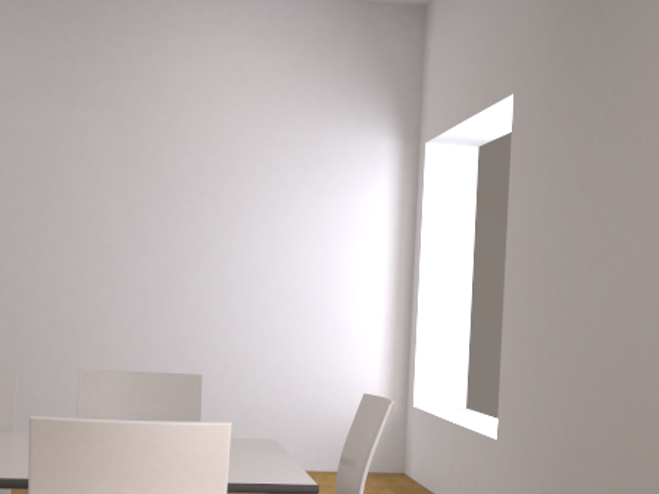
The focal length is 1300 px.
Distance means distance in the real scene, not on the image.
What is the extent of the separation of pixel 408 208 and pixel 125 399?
4.95 meters

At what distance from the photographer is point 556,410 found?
20.3 ft

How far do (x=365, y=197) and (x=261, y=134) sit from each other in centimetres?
90

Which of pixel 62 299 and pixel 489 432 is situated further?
pixel 62 299

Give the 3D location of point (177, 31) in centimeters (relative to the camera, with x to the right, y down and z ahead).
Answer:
(-109, -155, 960)

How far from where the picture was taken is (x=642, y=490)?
5.05 m

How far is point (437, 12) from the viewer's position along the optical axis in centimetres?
942

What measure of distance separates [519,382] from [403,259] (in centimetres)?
305

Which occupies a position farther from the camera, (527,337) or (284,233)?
(284,233)

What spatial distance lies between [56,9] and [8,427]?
5122mm

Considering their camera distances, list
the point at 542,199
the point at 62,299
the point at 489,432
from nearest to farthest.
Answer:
the point at 542,199, the point at 489,432, the point at 62,299

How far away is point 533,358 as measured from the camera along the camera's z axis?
6609 mm

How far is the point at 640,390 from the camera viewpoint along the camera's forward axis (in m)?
5.14

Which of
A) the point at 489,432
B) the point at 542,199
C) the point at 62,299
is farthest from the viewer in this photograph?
the point at 62,299

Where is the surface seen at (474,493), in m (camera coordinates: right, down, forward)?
(0.86, 1.46, 7.61)

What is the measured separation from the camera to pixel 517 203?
7079 millimetres

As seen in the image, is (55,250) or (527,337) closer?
(527,337)

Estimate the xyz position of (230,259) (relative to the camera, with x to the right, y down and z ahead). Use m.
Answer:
(-0.72, 0.10, 9.58)

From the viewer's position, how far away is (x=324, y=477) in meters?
9.28

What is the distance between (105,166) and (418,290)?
242cm

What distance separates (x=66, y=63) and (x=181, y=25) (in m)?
0.86

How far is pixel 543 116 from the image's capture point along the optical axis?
669cm

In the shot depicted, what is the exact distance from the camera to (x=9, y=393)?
5.03 meters
